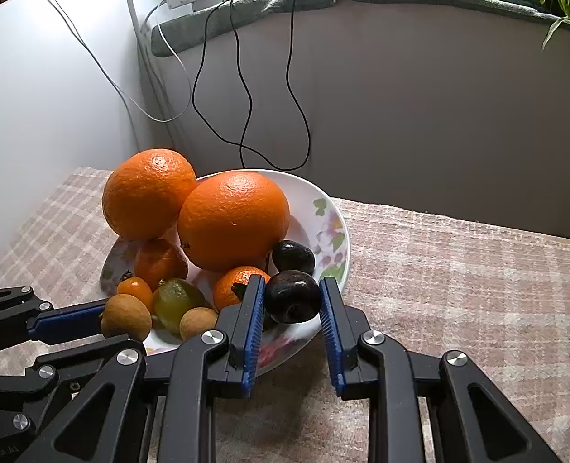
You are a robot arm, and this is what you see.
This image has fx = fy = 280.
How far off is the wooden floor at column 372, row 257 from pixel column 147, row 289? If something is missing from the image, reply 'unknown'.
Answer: unknown
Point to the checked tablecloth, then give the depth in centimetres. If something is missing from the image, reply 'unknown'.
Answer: column 468, row 272, 16.7 cm
